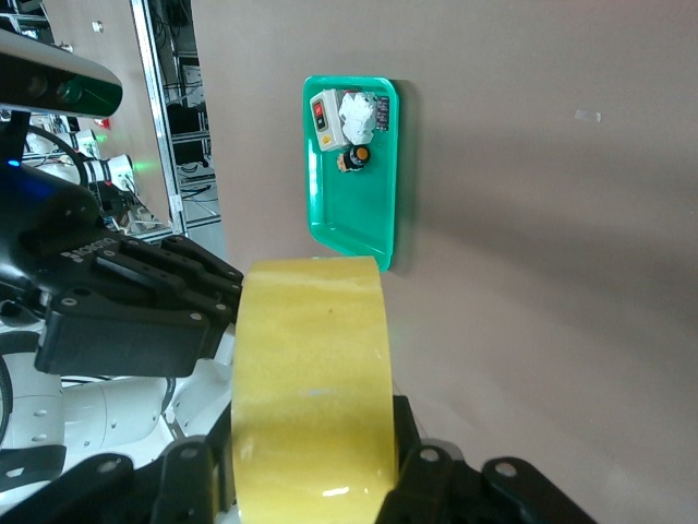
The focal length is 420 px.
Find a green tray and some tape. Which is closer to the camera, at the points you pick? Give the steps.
Green tray: at (350, 204), depth ≈ 84.1 cm
Tape: at (313, 433), depth ≈ 12.3 cm
Depths: 12.3 < 84.1
Closer: tape
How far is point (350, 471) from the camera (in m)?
0.123
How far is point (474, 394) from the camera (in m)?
0.719
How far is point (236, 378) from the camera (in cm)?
12.8
